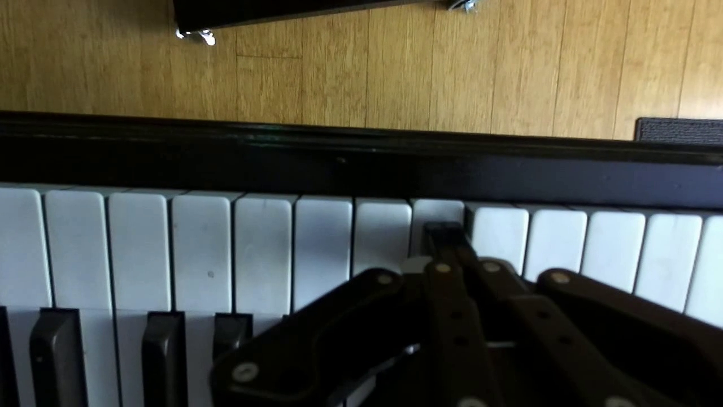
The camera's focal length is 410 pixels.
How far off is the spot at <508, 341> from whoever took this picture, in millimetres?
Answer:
Approx. 101 mm
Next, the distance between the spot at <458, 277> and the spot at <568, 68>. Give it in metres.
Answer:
Approx. 0.929 m
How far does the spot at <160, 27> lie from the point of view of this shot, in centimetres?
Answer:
Approx. 85.4 cm
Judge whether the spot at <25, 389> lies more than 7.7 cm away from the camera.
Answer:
Yes
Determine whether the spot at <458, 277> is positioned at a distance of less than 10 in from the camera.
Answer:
Yes
